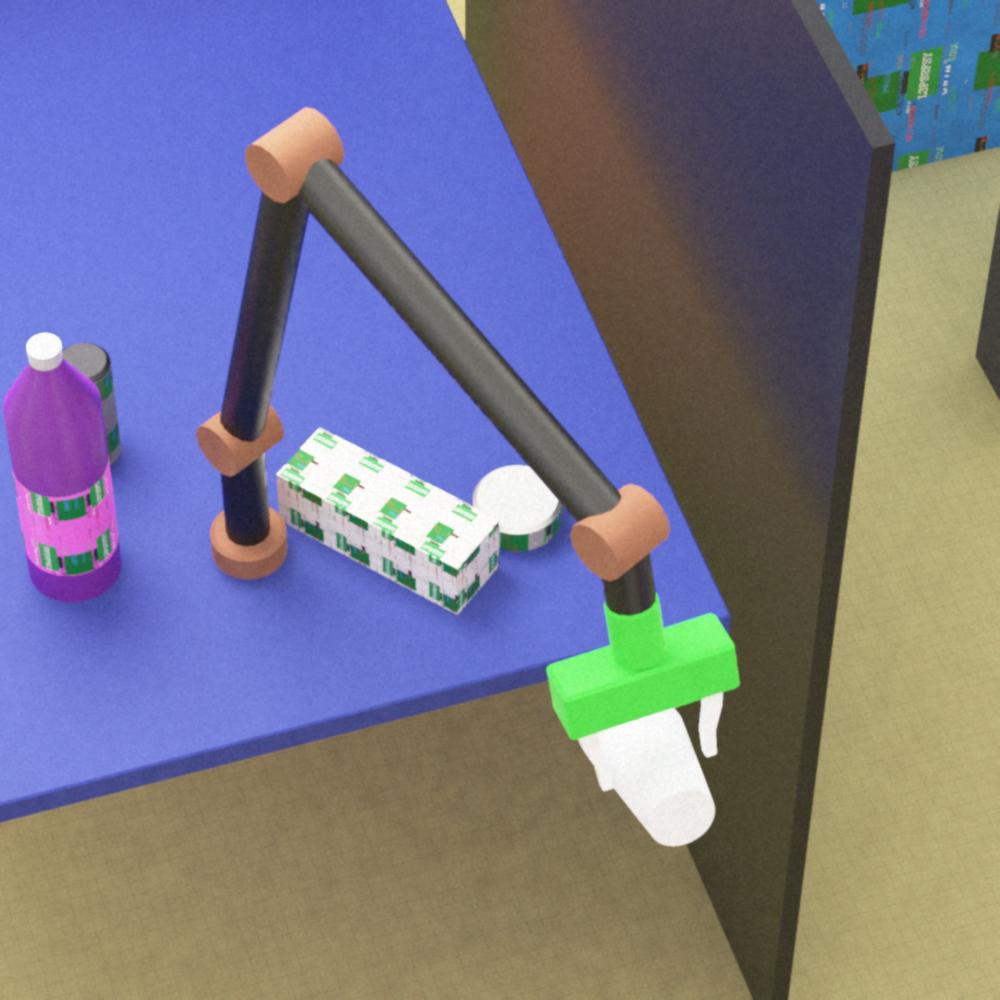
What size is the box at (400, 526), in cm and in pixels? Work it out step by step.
Actual span ≈ 22.0 cm
Opposite edges: (285, 465), (491, 574)
Span in the image = √((491 - 285)² + (574 - 465)²) = 233 px
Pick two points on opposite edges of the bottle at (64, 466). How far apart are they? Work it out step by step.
Actual span ≈ 8.7 cm
Opposite edges: (13, 475), (108, 460)
Span in the image = √((108 - 13)² + (475 - 460)²) = 96 px
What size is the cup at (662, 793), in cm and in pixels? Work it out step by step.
Actual span ≈ 11.3 cm
Opposite edges: (635, 721), (682, 844)
Span in the image = √((682 - 635)² + (844 - 721)²) = 132 px
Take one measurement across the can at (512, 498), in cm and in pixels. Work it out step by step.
Actual span ≈ 8.8 cm
Opposite edges: (495, 470), (542, 545)
Span in the image = √((542 - 495)² + (545 - 470)²) = 89 px
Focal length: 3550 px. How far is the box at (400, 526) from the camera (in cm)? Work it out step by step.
Distance from the camera = focal length × actual span / span in the image = 3550 × 22.0 / 233 = 335.2 cm
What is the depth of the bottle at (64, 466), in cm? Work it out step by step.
Distance from the camera = focal length × actual span / span in the image = 3550 × 8.7 / 96 = 321.7 cm
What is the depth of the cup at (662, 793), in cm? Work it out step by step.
Distance from the camera = focal length × actual span / span in the image = 3550 × 11.3 / 132 = 303.9 cm
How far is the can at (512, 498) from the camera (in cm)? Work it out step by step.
Distance from the camera = focal length × actual span / span in the image = 3550 × 8.8 / 89 = 351.0 cm
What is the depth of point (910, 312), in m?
4.64
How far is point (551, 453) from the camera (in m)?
2.85
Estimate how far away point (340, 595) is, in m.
3.35
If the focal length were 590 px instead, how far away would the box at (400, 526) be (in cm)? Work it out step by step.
Distance from the camera = focal length × actual span / span in the image = 590 × 22.0 / 233 = 55.7 cm
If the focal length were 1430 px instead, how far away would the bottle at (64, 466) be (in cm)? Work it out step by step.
Distance from the camera = focal length × actual span / span in the image = 1430 × 8.7 / 96 = 129.6 cm
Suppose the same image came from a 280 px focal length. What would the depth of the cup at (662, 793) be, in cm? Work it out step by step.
Distance from the camera = focal length × actual span / span in the image = 280 × 11.3 / 132 = 24.0 cm
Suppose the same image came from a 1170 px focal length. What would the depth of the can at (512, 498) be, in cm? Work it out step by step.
Distance from the camera = focal length × actual span / span in the image = 1170 × 8.8 / 89 = 115.7 cm
